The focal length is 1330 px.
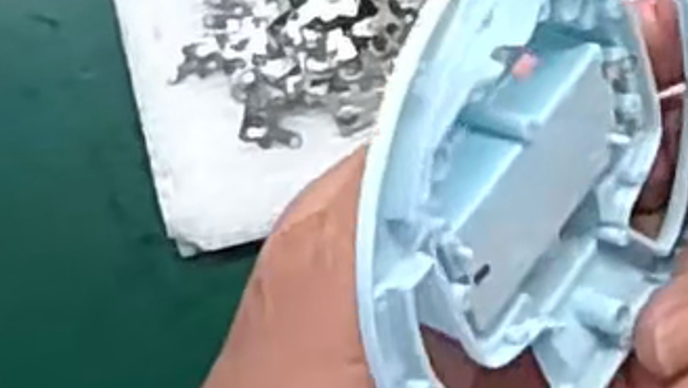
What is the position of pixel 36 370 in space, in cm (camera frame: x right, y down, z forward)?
(-7.9, 4.6, 34.8)

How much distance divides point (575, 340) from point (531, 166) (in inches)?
1.70

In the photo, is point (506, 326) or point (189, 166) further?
point (189, 166)

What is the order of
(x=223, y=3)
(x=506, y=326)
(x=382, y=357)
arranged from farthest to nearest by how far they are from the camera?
(x=223, y=3) > (x=506, y=326) > (x=382, y=357)

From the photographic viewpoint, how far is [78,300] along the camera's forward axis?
347 millimetres

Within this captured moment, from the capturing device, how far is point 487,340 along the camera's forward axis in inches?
9.26

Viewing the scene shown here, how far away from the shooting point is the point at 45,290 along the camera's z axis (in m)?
0.349

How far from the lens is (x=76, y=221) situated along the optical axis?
0.349m

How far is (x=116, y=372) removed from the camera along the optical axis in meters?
0.341

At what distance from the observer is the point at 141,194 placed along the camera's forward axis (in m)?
0.350

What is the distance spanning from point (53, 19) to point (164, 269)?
73 millimetres

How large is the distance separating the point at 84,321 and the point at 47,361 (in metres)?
0.014

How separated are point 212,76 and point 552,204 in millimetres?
125

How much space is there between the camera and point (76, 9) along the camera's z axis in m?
0.356

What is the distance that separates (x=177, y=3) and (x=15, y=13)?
0.160ft

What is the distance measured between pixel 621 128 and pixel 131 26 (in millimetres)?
146

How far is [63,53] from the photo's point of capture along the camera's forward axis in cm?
35.5

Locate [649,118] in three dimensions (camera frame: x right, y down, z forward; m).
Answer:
(0.059, -0.015, 0.253)

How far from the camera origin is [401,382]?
210 mm

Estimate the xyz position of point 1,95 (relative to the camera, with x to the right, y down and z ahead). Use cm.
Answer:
(-9.1, -2.6, 35.9)

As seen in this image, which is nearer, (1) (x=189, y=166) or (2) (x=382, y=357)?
(2) (x=382, y=357)

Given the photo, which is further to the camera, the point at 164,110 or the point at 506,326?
the point at 164,110

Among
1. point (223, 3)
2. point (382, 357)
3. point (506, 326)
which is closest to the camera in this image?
point (382, 357)
